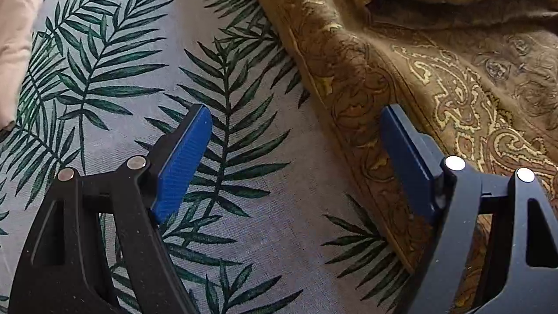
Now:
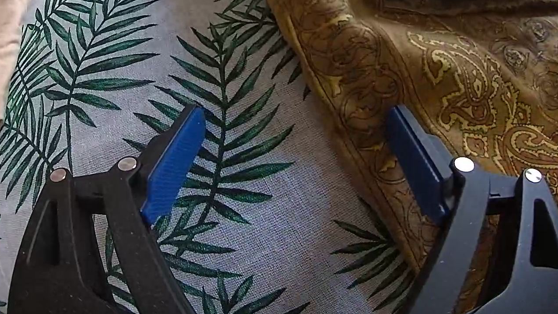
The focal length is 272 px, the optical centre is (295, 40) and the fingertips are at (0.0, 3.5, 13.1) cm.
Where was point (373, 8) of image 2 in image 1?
[363, 23]
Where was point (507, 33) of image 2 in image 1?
[490, 48]
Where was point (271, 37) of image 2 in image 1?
[271, 52]
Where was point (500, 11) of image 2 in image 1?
[485, 27]
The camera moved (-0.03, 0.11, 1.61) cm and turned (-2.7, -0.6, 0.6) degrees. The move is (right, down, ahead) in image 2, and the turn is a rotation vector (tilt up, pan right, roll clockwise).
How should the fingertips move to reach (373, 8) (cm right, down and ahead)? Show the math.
Match in image 1: (363, 23)
Lens distortion: small
With the camera's turn undone = (363, 23) rotated by (2.7, 0.6, -0.6) degrees = (366, 9)
Shift in x = 366 − 373 = -7 px, too small to triangulate
Depth ≈ 14.4 cm
Right of the camera ≈ 4.3 cm
Down from the camera ≈ -1.8 cm
From the fingertips = (right, down, depth) − fingertips = (4.3, -1.8, 14.4) − (0.0, 3.5, 13.1) = (4.3, -5.3, 1.3) cm
Between the fingers? no
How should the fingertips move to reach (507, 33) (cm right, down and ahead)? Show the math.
Match in image 1: (490, 48)
Lens distortion: too large to triangulate
Depth ≈ 13.8 cm
Right of the camera ≈ 14.0 cm
Down from the camera ≈ -0.5 cm
From the fingertips = (right, down, depth) − fingertips = (14.0, -0.5, 13.8) − (0.0, 3.5, 13.1) = (14.0, -4.0, 0.7) cm
Between the fingers? no
